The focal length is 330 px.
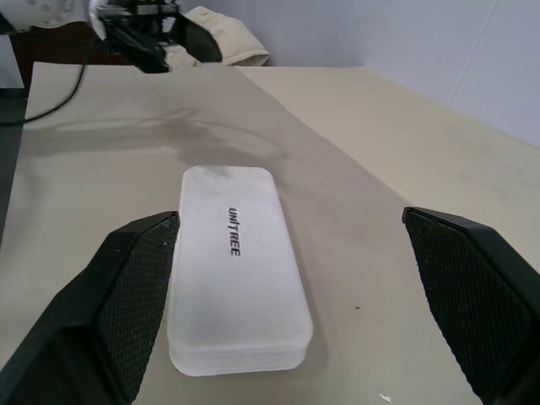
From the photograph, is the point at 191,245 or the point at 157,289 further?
the point at 191,245

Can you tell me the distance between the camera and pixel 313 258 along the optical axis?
26.5cm

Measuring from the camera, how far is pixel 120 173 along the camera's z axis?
0.33m

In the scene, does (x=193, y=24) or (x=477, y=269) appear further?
(x=193, y=24)

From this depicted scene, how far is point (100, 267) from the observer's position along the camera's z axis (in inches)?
2.54

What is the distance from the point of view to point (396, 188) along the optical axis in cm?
38.2

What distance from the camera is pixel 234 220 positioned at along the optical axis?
247mm

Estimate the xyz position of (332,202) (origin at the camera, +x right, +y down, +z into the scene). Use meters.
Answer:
(0.068, 0.000, 0.340)

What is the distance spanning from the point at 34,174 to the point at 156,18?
18.6 cm

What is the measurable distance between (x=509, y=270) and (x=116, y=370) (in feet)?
0.25

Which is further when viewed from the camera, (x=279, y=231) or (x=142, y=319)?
(x=279, y=231)

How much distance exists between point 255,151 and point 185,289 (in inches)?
9.73

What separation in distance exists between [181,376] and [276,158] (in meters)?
0.27

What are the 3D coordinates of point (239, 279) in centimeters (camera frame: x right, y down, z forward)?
(-1.6, 4.7, 20.3)

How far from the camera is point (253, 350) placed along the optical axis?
170 mm

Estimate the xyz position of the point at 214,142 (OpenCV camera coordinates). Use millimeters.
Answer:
(-63, -75, 417)

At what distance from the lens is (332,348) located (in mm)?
203

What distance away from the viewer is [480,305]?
6.7 cm

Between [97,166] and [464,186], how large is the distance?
427 mm

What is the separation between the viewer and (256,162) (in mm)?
386

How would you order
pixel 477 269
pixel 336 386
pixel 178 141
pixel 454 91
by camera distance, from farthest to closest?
pixel 454 91 > pixel 178 141 > pixel 336 386 > pixel 477 269

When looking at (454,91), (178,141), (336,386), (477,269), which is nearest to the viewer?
(477,269)

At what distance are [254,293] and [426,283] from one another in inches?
4.82
